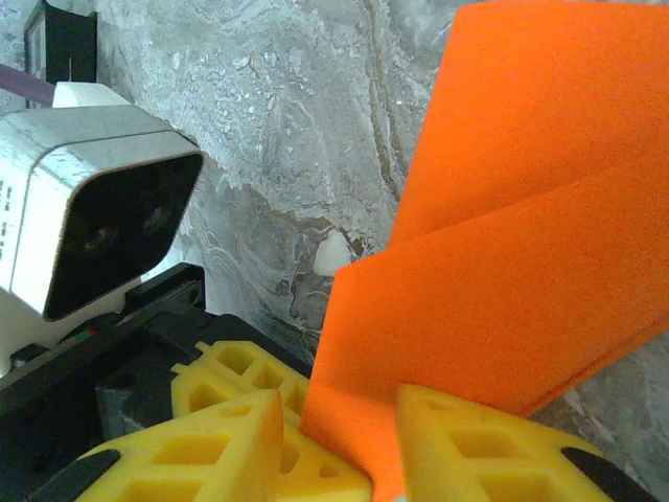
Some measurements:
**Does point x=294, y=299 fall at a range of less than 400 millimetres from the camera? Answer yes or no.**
yes

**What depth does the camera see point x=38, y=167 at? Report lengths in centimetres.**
7.8 centimetres

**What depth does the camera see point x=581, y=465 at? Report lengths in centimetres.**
5.8 centimetres

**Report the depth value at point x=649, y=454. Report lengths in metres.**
0.073 metres

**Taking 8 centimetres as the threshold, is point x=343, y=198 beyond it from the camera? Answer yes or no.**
yes

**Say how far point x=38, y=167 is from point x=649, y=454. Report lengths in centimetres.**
12.6 centimetres

